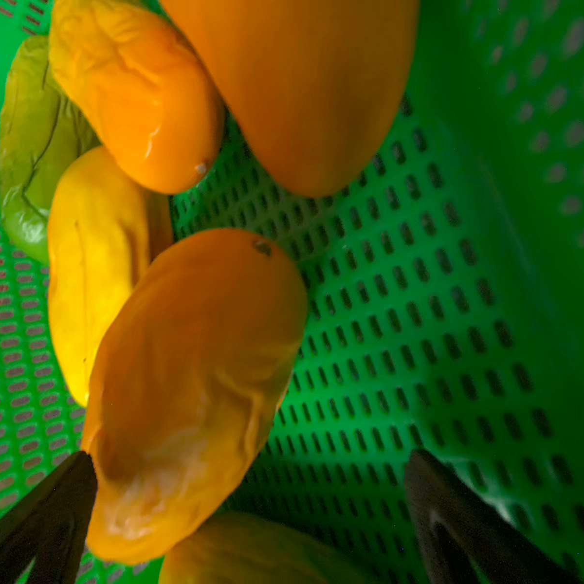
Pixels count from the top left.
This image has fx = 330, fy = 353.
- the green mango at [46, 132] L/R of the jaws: Left
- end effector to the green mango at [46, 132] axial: 5 inches
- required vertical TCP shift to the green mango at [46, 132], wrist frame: Up by 3 inches
